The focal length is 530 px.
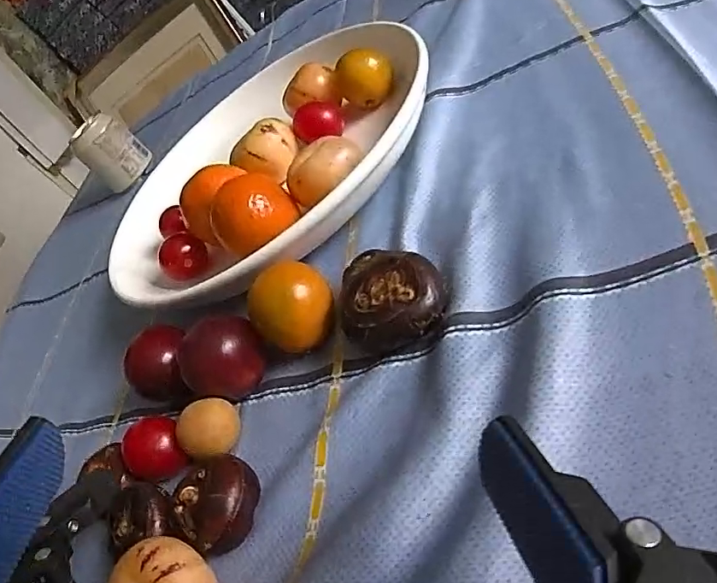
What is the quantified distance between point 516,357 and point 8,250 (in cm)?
154.7

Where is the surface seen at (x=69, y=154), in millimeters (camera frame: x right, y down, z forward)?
(-936, -455, 1495)

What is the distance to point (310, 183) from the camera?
24.8 cm

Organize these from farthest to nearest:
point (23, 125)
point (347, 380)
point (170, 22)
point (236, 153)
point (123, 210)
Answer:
point (23, 125), point (170, 22), point (123, 210), point (236, 153), point (347, 380)

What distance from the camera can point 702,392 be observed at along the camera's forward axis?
130 mm

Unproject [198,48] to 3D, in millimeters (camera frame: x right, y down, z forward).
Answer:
(-429, -686, 1312)

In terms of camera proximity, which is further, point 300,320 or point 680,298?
point 300,320

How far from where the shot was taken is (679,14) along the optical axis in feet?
0.725

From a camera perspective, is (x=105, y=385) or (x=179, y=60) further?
(x=179, y=60)

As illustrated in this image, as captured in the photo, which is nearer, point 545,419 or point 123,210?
point 545,419

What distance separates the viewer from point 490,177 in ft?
0.778

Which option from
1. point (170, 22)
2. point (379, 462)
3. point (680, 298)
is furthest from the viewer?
point (170, 22)

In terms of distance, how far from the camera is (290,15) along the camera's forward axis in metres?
0.611

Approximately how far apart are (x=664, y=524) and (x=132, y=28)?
1643 mm

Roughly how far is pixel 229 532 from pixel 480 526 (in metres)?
0.092

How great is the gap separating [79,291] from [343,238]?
12.62 inches

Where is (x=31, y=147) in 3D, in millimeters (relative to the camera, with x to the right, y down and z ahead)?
(-1028, -465, 1393)

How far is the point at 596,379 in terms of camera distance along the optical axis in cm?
15.3

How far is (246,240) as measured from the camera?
9.62 inches

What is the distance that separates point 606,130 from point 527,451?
17.5 cm

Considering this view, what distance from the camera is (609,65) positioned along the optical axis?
9.19 inches

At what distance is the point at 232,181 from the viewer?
9.87 inches

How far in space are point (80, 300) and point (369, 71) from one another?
12.90 inches
